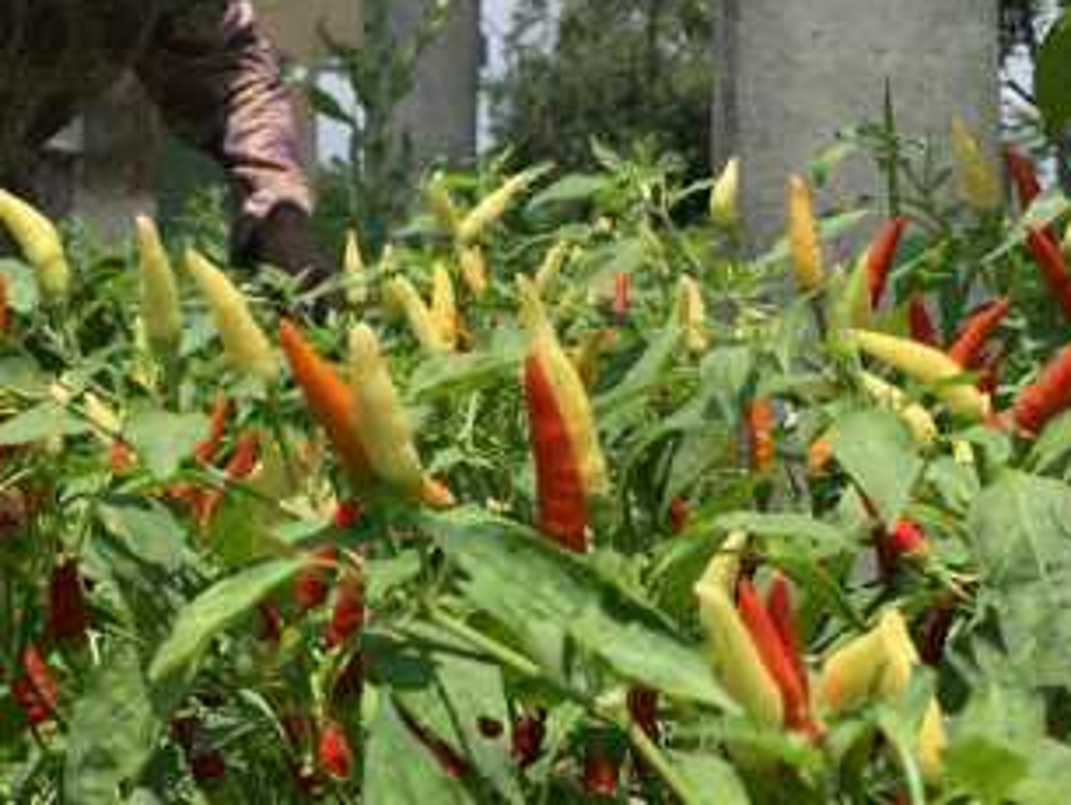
<question>Give me the range from the camera to the yellow chili pepper at (565, 390). In cm, please.</question>
<answer>about 82.9 centimeters</answer>
<question>Tell me how far into the scene the red chili pepper at (554, 463) sits, measured from the camera. In cm, please.</question>
<answer>about 83.0 centimeters</answer>
<question>Please tell me the depth of the green leaf at (568, 603) as seen from the camera. In cm, please.</question>
<answer>about 78.4 centimeters</answer>
